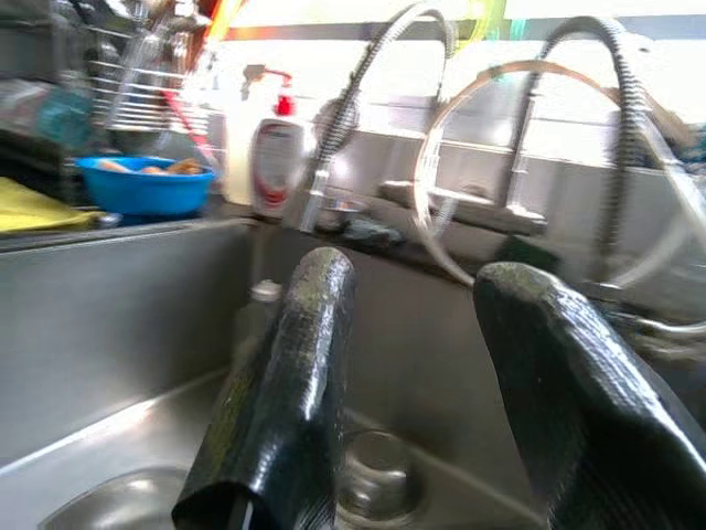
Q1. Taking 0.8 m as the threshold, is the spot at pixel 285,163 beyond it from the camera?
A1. nope

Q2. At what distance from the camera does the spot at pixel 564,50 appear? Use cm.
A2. 38.9 cm

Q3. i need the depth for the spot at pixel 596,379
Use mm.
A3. 59 mm

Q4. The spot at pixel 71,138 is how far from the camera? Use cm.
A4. 60.6 cm

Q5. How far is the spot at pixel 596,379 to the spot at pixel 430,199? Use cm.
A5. 42.9 cm

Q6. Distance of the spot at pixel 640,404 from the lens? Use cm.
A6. 5.6 cm

